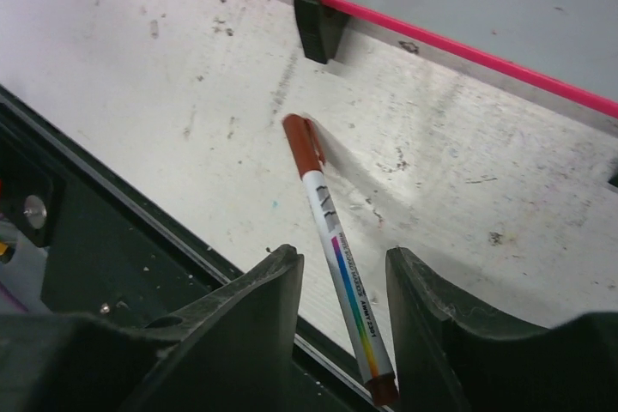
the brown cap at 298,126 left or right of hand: left
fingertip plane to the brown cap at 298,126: 7 centimeters
